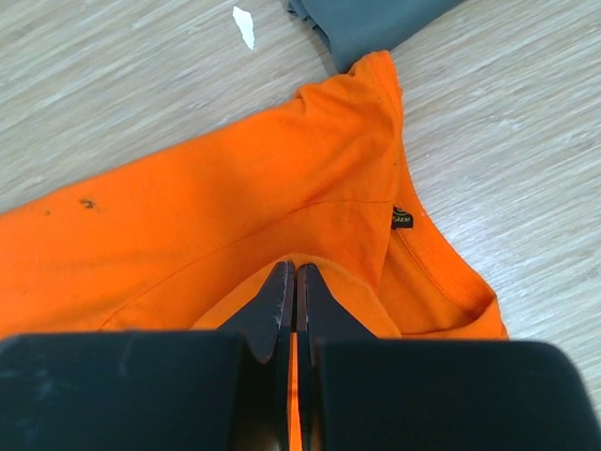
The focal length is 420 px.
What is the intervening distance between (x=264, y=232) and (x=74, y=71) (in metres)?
0.17

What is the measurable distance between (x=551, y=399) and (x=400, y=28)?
24.3 cm

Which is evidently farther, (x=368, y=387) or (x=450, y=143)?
(x=450, y=143)

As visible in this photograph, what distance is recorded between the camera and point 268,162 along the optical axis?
9.92 inches

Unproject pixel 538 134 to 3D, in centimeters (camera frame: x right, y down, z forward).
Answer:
(14.4, -5.5, 25.2)

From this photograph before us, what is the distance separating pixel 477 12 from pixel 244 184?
0.18 m

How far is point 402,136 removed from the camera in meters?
0.26

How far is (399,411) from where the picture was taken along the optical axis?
31mm

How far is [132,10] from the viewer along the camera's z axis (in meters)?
0.28

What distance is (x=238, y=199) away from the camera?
25.8cm

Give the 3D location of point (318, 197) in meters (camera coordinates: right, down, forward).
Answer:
(0.010, -0.017, 0.248)

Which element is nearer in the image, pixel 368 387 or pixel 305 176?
pixel 368 387

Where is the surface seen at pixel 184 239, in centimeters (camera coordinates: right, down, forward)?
(-7.3, 0.9, 26.4)

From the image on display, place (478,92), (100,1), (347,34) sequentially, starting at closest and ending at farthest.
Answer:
1. (347,34)
2. (478,92)
3. (100,1)

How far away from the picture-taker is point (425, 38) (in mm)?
257

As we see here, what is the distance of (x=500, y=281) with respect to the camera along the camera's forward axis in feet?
0.84

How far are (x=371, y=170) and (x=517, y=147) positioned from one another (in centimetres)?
9.6

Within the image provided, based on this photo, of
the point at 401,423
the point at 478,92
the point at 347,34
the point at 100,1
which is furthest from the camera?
the point at 100,1

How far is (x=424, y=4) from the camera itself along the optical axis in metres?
0.23

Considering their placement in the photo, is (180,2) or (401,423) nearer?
(401,423)

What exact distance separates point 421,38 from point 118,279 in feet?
0.80

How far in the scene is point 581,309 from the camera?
0.25 metres

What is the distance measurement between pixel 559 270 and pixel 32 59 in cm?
36.6
